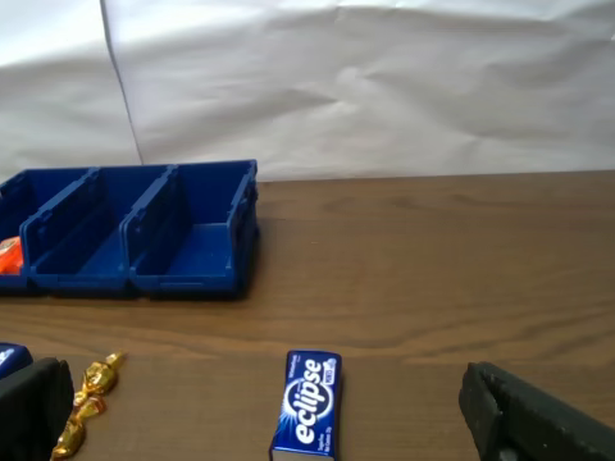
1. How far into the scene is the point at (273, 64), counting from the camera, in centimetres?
53.9 cm
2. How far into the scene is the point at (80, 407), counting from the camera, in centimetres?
8.8 cm
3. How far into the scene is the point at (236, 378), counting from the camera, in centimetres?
30.9 cm
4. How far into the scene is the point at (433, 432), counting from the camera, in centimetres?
27.0 cm
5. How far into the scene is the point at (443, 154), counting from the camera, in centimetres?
59.8 cm
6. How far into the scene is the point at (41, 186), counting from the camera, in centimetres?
49.9 cm
